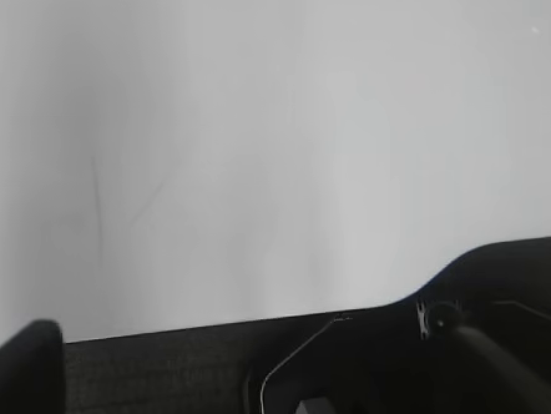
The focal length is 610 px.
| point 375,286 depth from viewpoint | 29 centimeters |
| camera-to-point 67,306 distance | 28 centimeters |
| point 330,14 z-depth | 30 centimeters |
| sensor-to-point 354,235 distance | 30 centimeters |
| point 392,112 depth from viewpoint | 30 centimeters |
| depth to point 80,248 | 28 centimeters |
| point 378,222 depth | 30 centimeters |
